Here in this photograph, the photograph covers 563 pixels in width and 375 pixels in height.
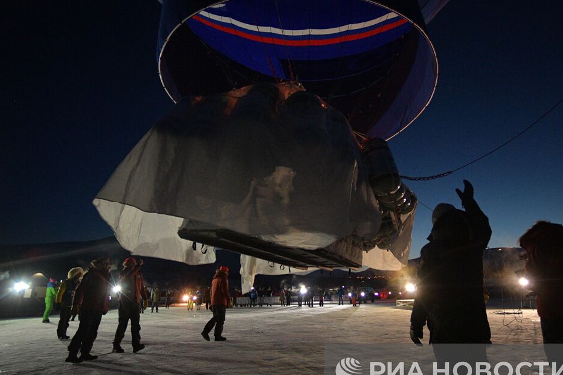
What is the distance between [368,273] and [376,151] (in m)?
77.3

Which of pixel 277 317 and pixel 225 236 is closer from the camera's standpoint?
pixel 225 236

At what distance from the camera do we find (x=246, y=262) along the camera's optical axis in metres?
6.38

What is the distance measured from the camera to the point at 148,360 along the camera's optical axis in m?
5.13

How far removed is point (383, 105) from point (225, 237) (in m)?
4.39

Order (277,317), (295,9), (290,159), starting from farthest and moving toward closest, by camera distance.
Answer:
(277,317), (295,9), (290,159)

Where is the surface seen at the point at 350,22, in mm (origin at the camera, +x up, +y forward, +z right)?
(2661, 5050, 1131)

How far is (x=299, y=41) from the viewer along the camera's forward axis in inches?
212

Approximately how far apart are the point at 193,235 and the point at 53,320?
48.2ft

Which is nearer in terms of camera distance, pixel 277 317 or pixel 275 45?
pixel 275 45

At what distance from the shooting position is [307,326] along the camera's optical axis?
956cm

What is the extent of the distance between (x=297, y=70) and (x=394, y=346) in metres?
5.34

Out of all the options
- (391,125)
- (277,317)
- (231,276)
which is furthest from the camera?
(231,276)

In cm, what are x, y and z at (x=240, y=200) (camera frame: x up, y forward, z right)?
(-12, 283, -33)

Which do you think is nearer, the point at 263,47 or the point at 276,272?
the point at 263,47

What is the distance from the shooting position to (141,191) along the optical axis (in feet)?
9.29

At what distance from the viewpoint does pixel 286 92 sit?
374 centimetres

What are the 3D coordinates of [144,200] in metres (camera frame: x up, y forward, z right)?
(-0.11, 2.82, -1.11)

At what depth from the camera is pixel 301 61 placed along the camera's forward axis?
19.0 ft

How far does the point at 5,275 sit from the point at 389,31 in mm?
36129

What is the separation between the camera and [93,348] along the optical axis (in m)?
6.73

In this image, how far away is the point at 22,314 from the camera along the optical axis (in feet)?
63.7

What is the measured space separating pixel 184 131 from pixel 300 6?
320cm
